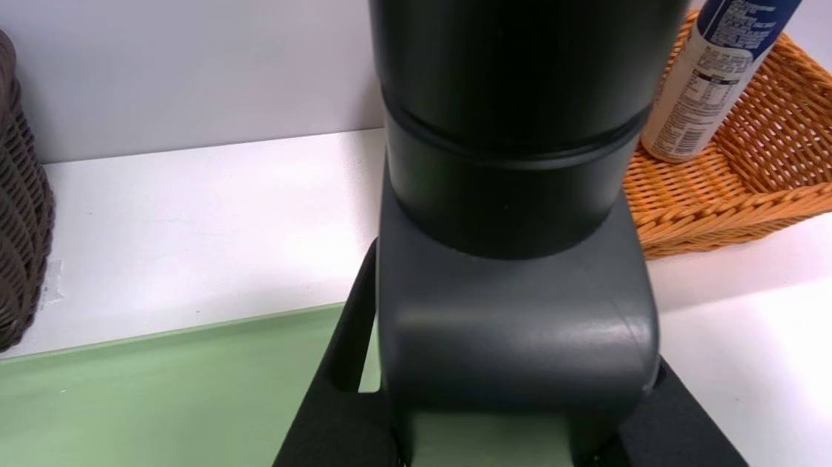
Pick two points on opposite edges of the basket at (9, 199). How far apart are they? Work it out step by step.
True span ~ 17.0 cm
Opposite edges: (9, 40), (9, 345)
Span in pixels = 345 - 40 = 305 px
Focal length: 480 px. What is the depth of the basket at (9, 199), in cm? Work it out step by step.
Distance from the camera = focal length * true span / span in pixels = 480 * 17.0 / 305 = 26.8 cm
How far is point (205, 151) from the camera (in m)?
0.37
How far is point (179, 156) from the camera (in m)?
0.37
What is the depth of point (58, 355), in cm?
26.0
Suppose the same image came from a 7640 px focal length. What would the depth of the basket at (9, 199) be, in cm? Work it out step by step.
Distance from the camera = focal length * true span / span in pixels = 7640 * 17.0 / 305 = 425.8 cm
